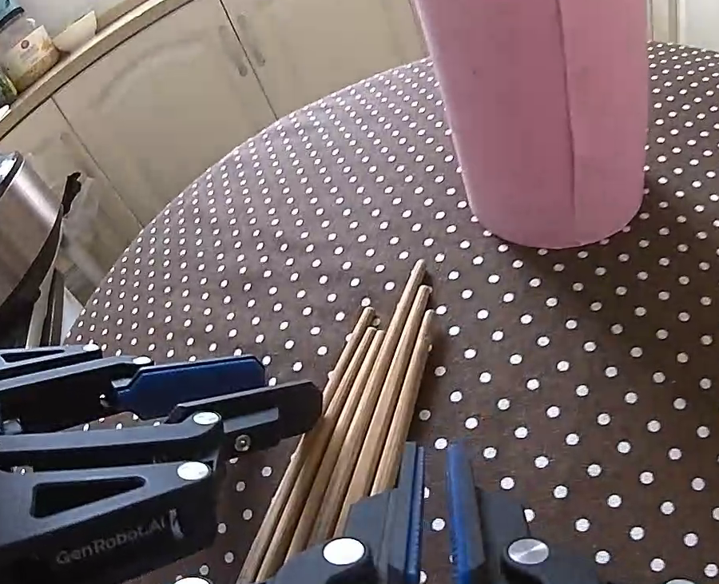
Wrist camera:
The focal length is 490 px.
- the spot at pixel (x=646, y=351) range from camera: 147mm
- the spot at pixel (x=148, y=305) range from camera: 264mm
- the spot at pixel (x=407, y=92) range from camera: 324mm
